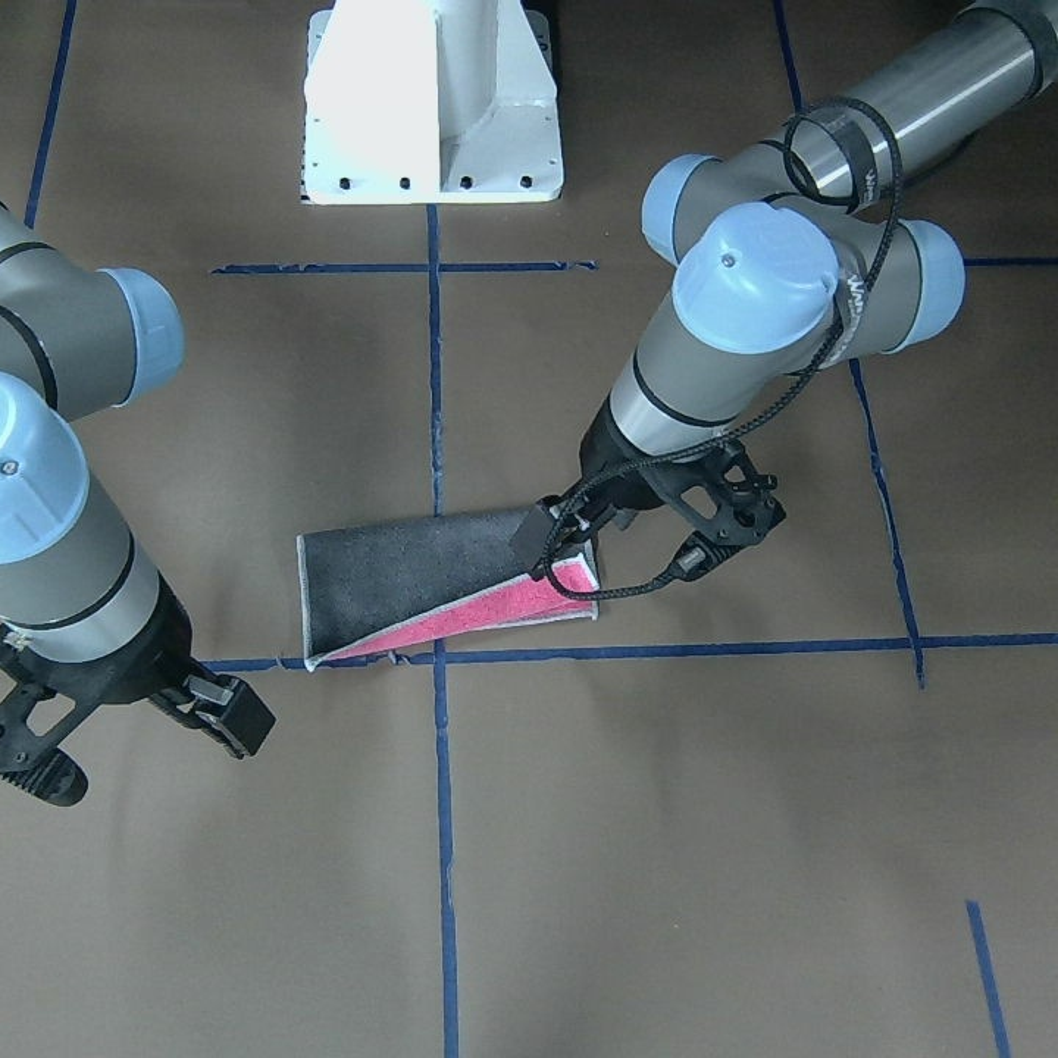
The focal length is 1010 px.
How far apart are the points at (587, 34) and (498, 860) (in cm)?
89.2
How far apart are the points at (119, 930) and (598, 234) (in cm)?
75.4
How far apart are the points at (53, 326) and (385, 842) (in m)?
0.444
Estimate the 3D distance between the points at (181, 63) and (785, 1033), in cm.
108.5
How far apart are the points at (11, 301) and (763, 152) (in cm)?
47.7
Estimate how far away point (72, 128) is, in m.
1.049
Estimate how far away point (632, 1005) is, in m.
0.732
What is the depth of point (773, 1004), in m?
0.740
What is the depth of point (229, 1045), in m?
0.715
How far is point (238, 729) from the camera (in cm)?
60.4
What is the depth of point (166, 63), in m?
1.088
